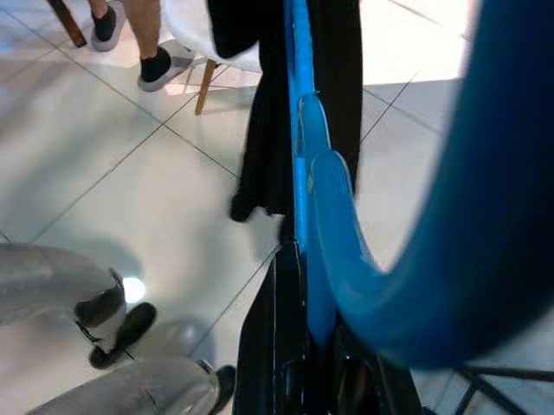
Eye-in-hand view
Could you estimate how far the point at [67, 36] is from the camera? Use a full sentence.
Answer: The point at [67, 36] is at a depth of 45.9 in.
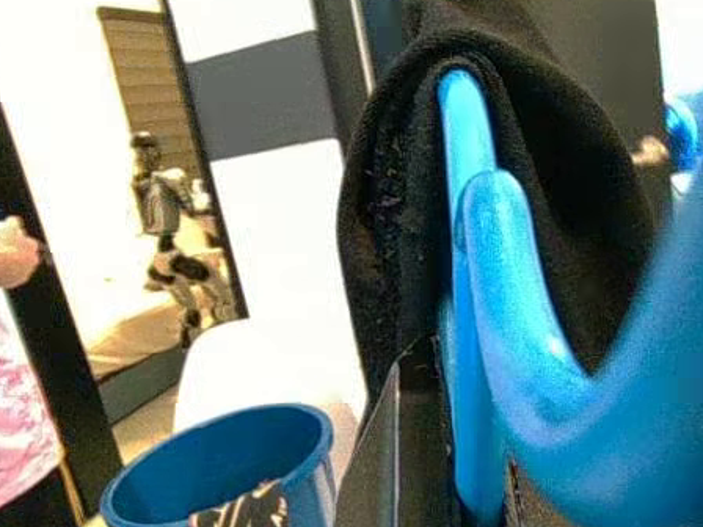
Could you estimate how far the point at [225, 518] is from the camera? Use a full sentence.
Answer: The point at [225, 518] is at a depth of 26.3 in.
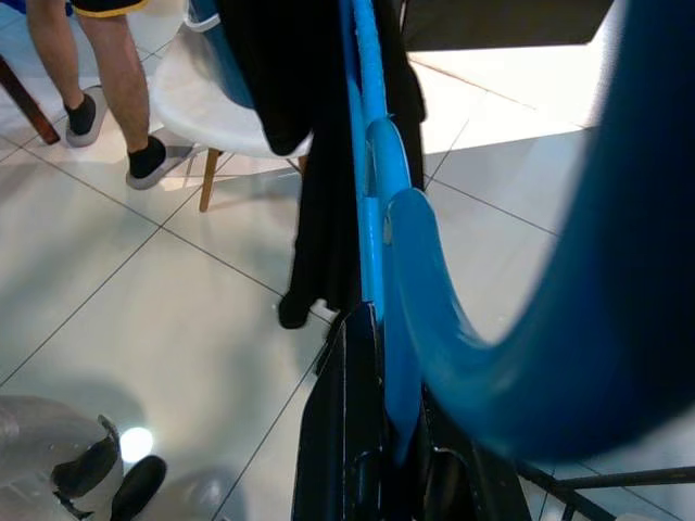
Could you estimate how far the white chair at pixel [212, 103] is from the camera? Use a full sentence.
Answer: The white chair at pixel [212, 103] is at a depth of 32.9 in.
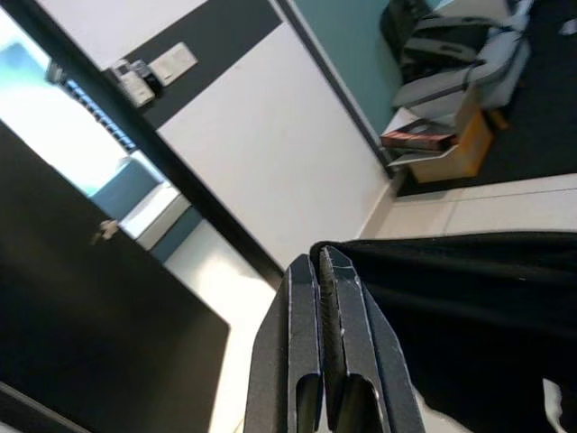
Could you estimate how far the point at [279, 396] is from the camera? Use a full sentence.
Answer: The point at [279, 396] is at a depth of 2.5 in.
